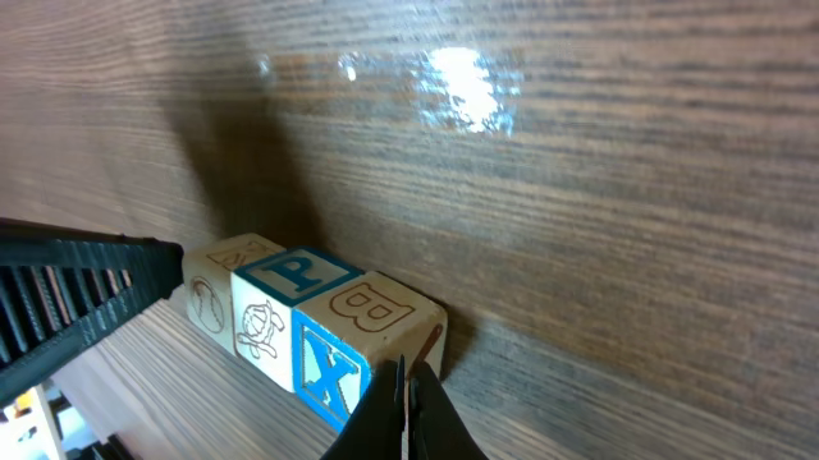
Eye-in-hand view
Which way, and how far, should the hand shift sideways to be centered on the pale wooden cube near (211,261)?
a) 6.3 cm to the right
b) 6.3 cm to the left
b
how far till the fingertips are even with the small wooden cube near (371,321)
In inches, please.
0.5 in
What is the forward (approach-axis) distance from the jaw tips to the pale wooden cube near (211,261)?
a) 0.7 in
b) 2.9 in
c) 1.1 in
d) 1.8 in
d
